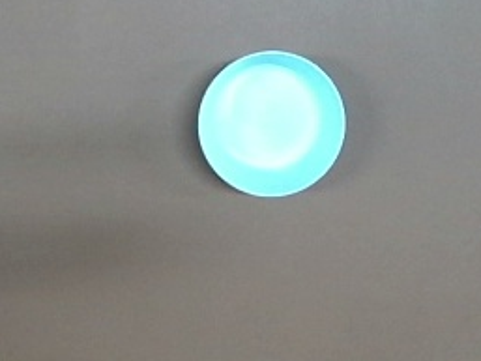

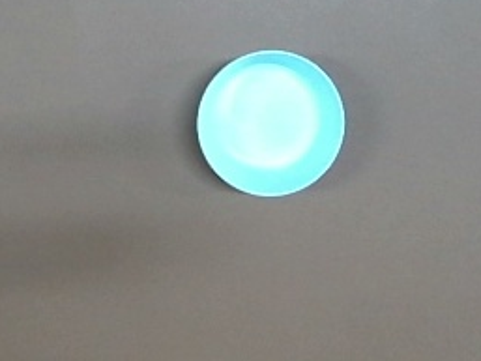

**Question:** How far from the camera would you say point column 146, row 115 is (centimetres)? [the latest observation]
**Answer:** 62.2 cm.

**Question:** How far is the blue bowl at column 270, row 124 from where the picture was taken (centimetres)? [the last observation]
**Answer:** 62.3 cm.

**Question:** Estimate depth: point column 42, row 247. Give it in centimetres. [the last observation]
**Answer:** 64.3 cm.

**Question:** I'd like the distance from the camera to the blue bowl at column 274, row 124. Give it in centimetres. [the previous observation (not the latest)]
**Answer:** 62.3 cm.

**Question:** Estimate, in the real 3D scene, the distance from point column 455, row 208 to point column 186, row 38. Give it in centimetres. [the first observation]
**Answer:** 28.2 cm.

